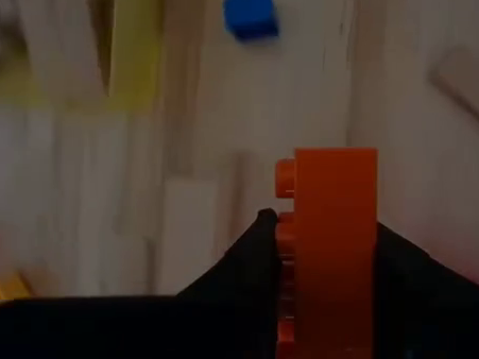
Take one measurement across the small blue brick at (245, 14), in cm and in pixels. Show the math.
Physical size ~ 3.4 cm
Edge pixels: (224, 19), (275, 9)
Size in the image = sqrt((275 - 224)**2 + (19 - 9)**2) = 52 px
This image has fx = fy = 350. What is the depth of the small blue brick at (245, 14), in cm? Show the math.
Distance from the camera = focal length * physical size / size in the image = 350 * 3.4 / 52 = 22.9 cm
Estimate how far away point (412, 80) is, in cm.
24.3
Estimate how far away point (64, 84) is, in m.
0.249
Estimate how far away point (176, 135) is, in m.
0.263
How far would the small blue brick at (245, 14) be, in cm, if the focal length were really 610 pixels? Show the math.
Distance from the camera = focal length * physical size / size in the image = 610 * 3.4 / 52 = 39.9 cm
